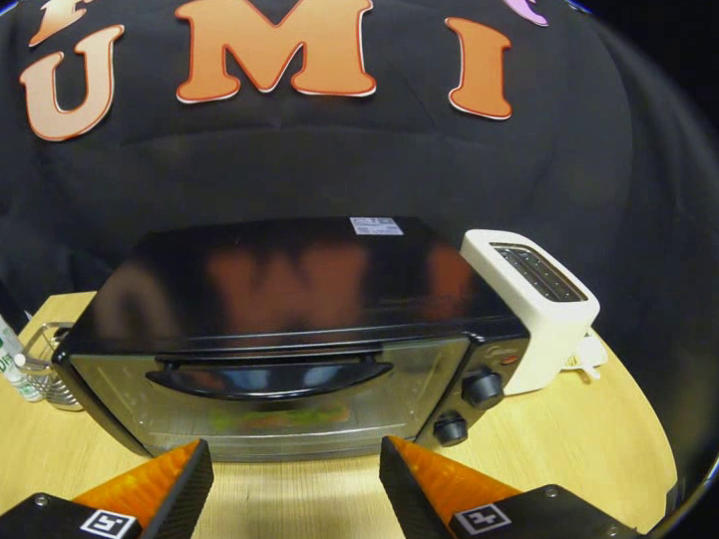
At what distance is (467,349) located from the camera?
193mm

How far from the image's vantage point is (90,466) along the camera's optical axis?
0.19 m

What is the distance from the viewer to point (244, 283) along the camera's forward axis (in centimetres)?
21.5

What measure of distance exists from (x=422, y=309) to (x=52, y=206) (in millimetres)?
777

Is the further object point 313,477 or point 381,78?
point 381,78

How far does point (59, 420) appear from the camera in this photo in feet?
0.73

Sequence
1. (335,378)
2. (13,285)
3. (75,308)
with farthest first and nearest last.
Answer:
1. (13,285)
2. (75,308)
3. (335,378)

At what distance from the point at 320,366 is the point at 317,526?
194 mm

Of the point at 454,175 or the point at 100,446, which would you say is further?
the point at 454,175

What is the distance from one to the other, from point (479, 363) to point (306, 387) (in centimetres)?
11.5

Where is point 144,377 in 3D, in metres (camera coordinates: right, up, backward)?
(-0.126, -0.071, -0.152)

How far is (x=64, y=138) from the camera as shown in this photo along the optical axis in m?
0.40

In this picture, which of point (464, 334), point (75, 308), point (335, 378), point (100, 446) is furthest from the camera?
point (75, 308)

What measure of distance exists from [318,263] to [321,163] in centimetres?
38.0

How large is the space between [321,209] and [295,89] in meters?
0.27

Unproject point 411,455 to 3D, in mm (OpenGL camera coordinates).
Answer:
(27, -89, -117)

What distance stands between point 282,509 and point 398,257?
0.902ft

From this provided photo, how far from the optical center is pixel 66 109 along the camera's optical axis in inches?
14.36

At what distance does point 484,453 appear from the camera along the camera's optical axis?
0.29 meters

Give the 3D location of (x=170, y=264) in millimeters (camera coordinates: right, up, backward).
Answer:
(-152, 9, -234)

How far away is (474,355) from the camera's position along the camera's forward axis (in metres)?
0.19

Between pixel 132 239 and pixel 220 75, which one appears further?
pixel 132 239

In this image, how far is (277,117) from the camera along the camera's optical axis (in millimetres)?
497
